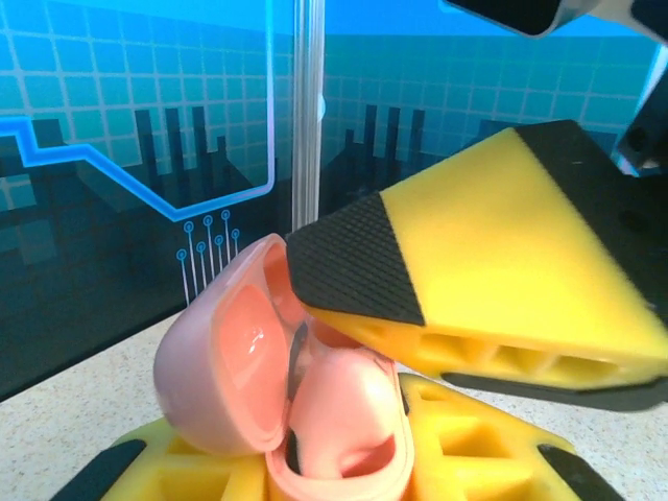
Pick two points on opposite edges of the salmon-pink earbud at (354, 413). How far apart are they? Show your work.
Physical span ≈ 1.6 cm
Edge pixels: (290, 413), (399, 413)
Span in the image = 399 - 290 = 109 px
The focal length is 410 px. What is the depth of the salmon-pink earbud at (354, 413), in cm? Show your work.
Distance = focal length * physical span / span in the image = 410 * 1.6 / 109 = 6.0 cm
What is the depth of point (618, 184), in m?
0.078
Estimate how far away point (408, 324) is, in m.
0.063
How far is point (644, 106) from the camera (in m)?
0.093
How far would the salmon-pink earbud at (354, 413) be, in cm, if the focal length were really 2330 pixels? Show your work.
Distance = focal length * physical span / span in the image = 2330 * 1.6 / 109 = 34.2 cm
